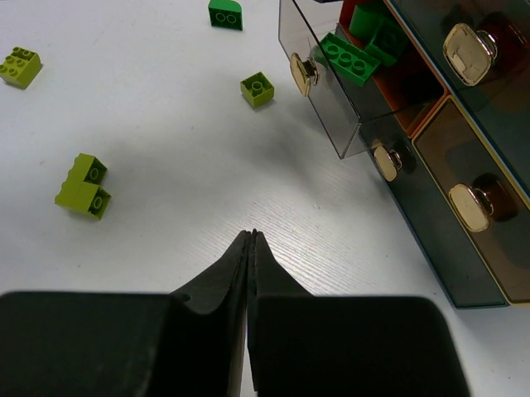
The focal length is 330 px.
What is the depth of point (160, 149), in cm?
40.2
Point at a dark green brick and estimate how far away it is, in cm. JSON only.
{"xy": [224, 13], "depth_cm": 44.8}
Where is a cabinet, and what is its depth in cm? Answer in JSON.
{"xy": [464, 141], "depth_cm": 24.8}
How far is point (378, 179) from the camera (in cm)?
38.8
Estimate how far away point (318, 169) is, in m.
0.393
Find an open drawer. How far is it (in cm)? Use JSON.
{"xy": [331, 99], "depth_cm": 27.2}
